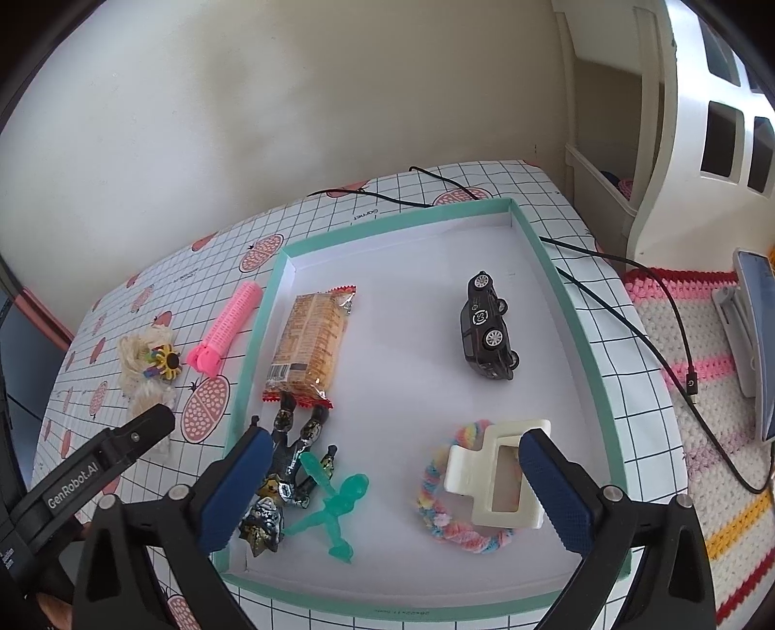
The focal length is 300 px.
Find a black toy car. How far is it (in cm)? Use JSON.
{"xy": [488, 351], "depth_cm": 15.8}
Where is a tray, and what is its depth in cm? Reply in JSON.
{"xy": [405, 388], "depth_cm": 19.2}
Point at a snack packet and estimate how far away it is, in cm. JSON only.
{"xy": [302, 366], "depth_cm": 19.0}
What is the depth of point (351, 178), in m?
0.452
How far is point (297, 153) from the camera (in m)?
0.410
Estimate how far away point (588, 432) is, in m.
0.144
